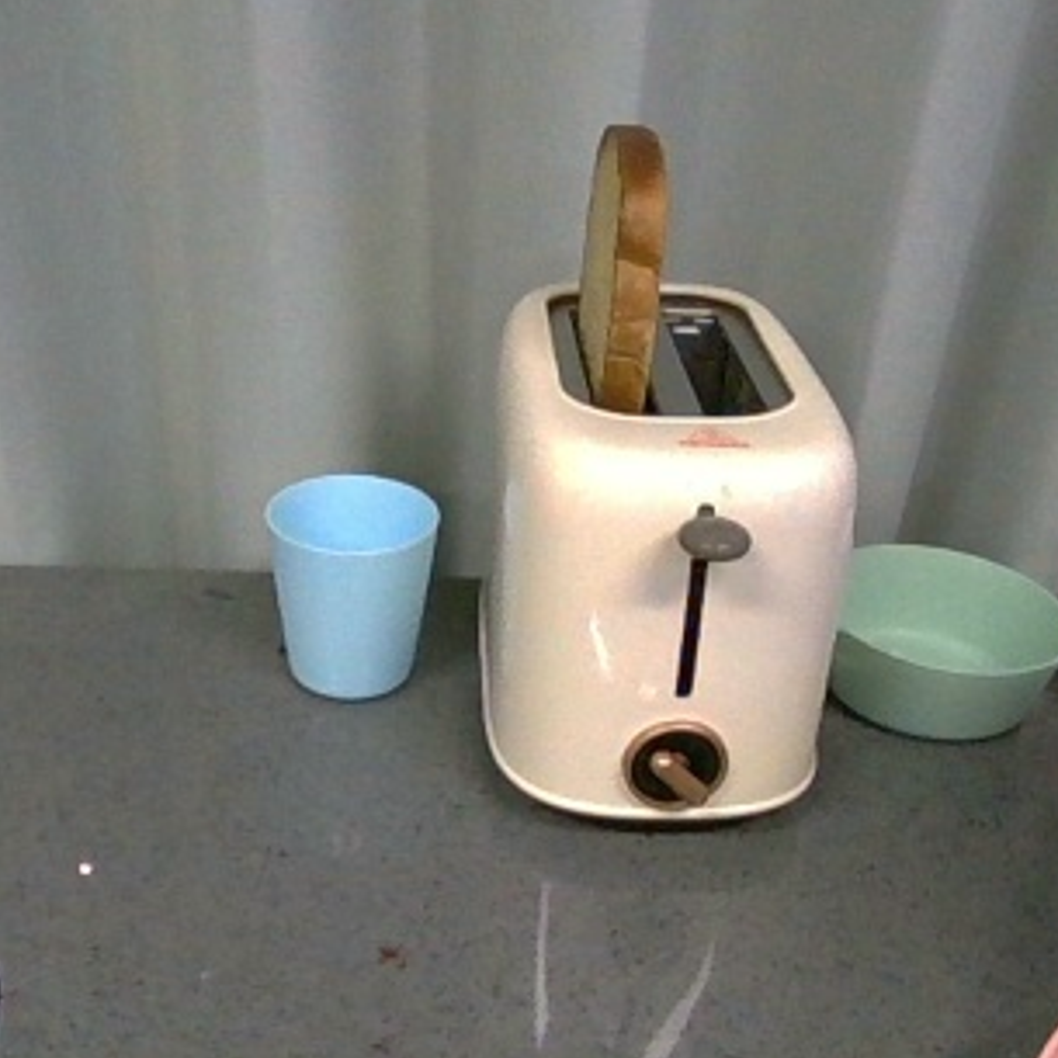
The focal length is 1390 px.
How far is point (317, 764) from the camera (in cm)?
59.9
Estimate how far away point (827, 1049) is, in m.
0.47
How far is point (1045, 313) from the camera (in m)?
0.69
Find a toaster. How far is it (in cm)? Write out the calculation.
Position in the image: (664, 584)
Edge pixels: (496, 542), (846, 568)
Apparent size = √((846 − 496)² + (568 − 542)²) = 351 px
Physical size ≈ 12.9 cm
Distance from the camera = focal length × physical size ÷ apparent size = 1390 × 12.9 ÷ 351 = 51.1 cm
